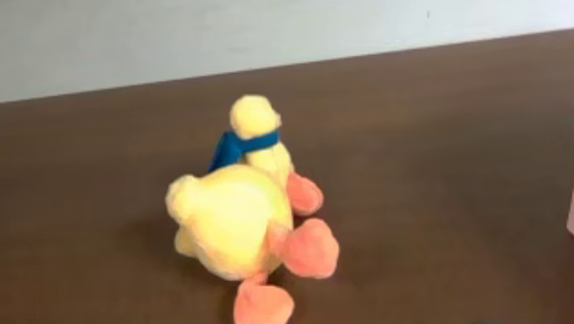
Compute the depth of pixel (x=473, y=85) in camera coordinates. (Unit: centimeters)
around 54.4 centimeters
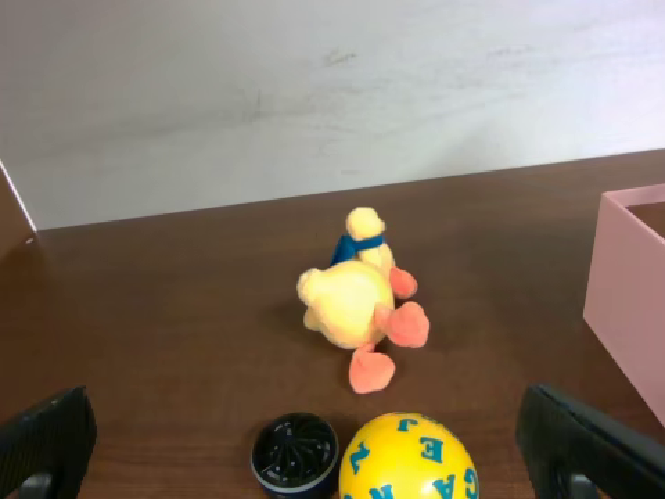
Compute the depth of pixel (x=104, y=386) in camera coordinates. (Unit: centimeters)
around 36.3 centimeters
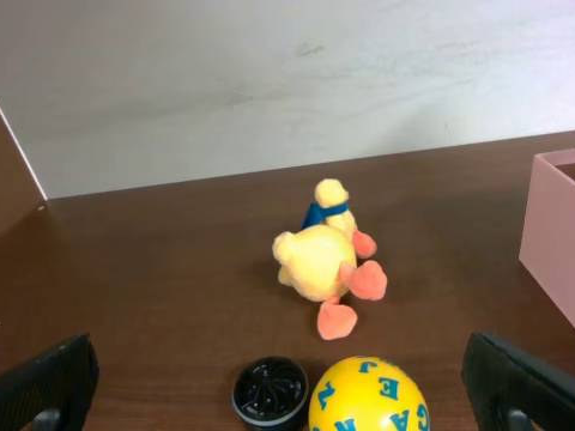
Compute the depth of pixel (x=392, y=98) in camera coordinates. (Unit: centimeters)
around 57.3 centimeters
